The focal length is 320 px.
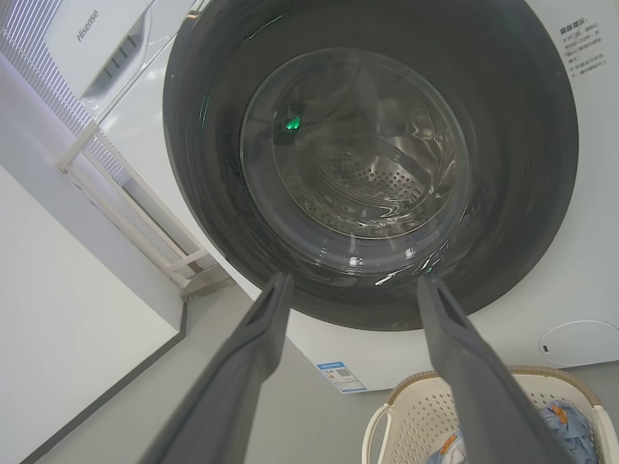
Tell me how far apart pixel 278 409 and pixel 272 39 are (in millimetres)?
809

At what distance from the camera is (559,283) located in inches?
14.73

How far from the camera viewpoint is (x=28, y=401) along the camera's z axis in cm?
152.7

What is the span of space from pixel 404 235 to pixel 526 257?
0.513 ft

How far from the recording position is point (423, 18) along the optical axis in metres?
0.255

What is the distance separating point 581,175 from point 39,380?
207.4 centimetres

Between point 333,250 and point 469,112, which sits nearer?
point 469,112

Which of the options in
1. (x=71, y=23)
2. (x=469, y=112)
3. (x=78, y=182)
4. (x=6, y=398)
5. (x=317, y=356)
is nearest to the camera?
(x=469, y=112)

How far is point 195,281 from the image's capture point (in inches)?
83.83

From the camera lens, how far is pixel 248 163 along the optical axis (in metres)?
0.441

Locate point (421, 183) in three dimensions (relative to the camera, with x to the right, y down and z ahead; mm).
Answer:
(144, -62, 397)

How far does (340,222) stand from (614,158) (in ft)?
1.074

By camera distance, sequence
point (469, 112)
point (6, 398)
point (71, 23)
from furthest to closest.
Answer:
point (6, 398)
point (71, 23)
point (469, 112)

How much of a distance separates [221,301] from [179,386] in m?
0.508

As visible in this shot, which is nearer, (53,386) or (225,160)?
(225,160)

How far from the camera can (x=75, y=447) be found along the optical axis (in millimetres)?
1411

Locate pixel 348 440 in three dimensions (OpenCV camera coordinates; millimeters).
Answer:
(75, 409, 615)

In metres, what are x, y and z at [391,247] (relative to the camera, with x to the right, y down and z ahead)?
(0.119, 0.023, 0.456)

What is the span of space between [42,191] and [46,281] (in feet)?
1.314

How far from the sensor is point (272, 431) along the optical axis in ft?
2.519

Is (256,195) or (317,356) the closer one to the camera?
(256,195)

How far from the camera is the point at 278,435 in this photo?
0.744 meters

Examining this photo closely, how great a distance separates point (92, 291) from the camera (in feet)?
4.984
